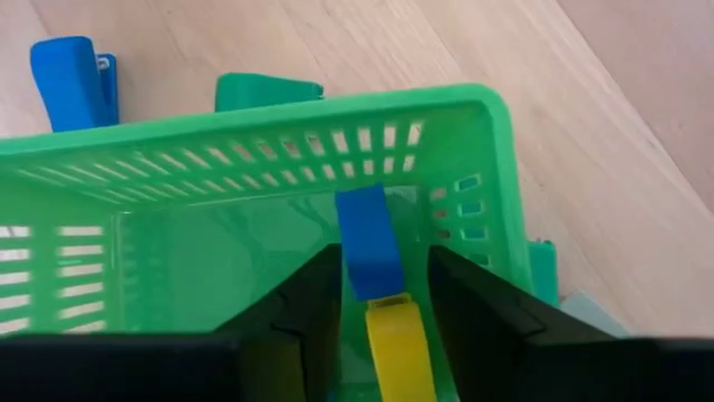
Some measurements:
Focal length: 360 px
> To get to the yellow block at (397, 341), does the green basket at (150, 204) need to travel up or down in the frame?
down
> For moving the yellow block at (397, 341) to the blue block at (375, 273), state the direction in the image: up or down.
up
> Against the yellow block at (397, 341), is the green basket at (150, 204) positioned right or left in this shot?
left
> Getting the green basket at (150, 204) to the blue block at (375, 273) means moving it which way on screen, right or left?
right
